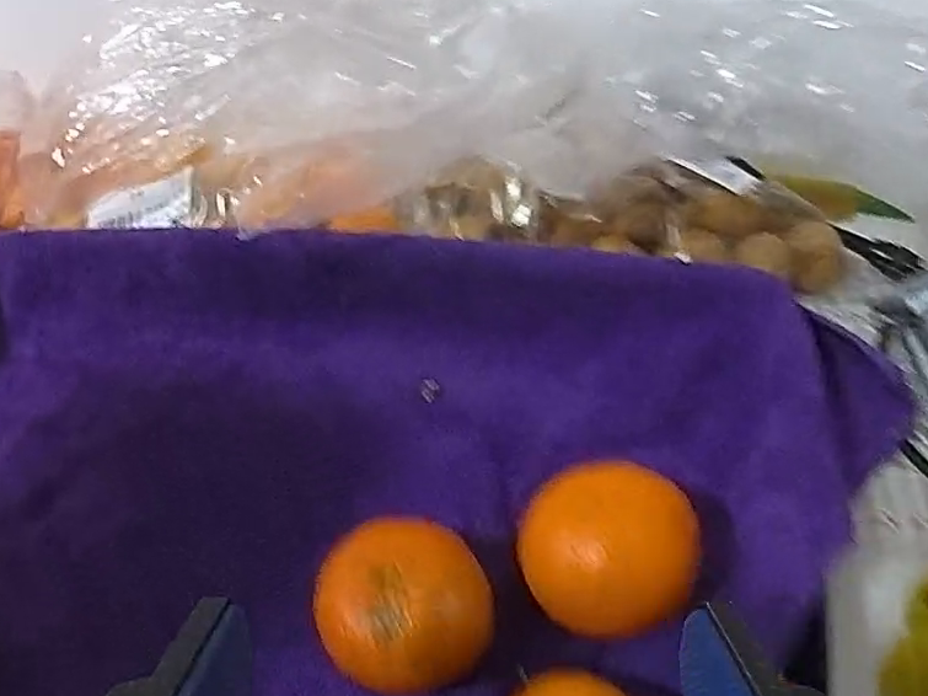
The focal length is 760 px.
> Consider the oval orange fruit located at (x=611, y=546). Is the purple towel located at (x=167, y=418) to its right or its left in the image?
(A) right (B) left
(B) left
> Is the oval orange fruit located at (x=611, y=546) narrow enough to fit in the gripper, which opens to 0.02m?
(A) Yes (B) No
(B) No
> In comparison to the purple towel located at (x=167, y=418), how is the oval orange fruit located at (x=611, y=546) placed relative to the camera: closer or farther?
(A) farther (B) closer
(B) closer
> As the frame is displayed, does the oval orange fruit located at (x=611, y=546) sit down or up from the purple towel located at (x=167, y=418)?
(A) up (B) down
(B) down
